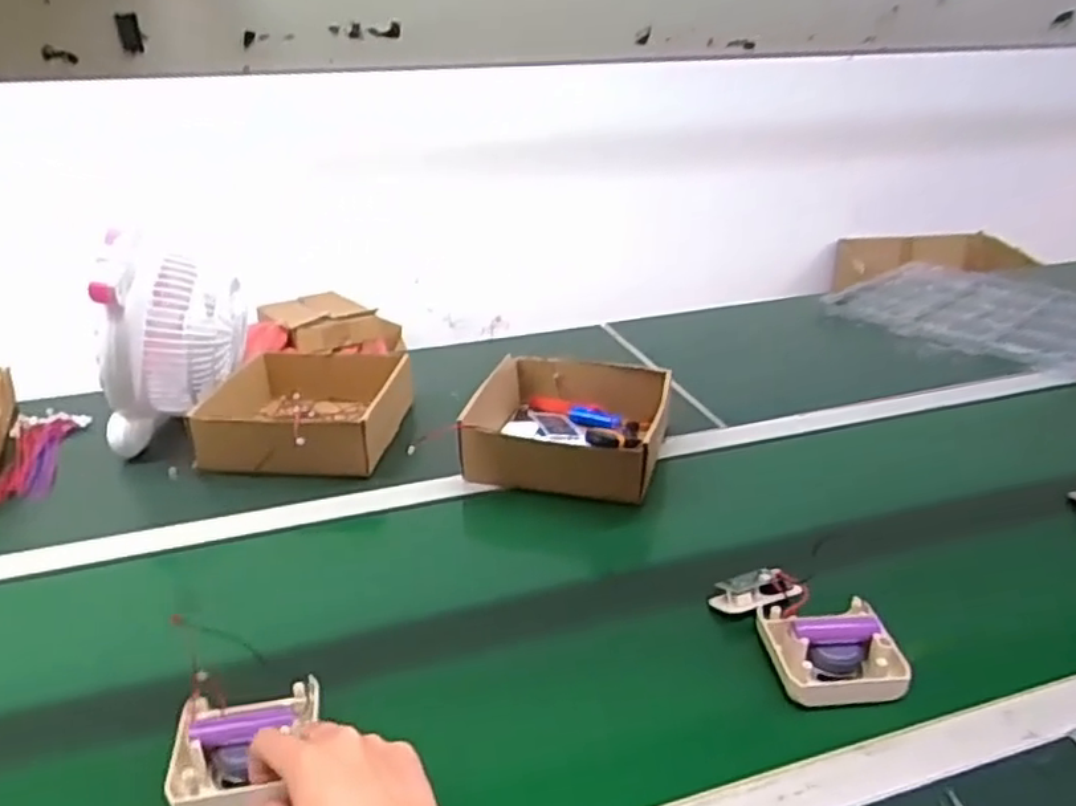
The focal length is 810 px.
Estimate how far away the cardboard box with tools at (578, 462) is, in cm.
93.4
